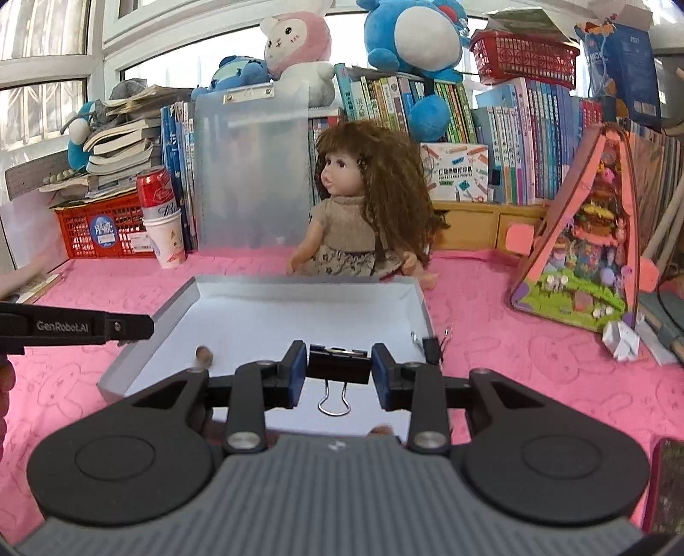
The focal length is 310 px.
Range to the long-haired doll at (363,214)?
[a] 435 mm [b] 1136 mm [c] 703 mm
a

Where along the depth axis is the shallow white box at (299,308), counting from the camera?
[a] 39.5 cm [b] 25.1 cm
a

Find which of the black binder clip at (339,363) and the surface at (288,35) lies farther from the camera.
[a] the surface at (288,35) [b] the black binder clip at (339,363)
a

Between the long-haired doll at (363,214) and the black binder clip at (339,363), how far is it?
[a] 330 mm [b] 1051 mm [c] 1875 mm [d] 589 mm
a

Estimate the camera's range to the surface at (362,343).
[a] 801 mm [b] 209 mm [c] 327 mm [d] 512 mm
c

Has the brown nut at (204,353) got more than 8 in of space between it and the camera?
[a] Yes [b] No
a

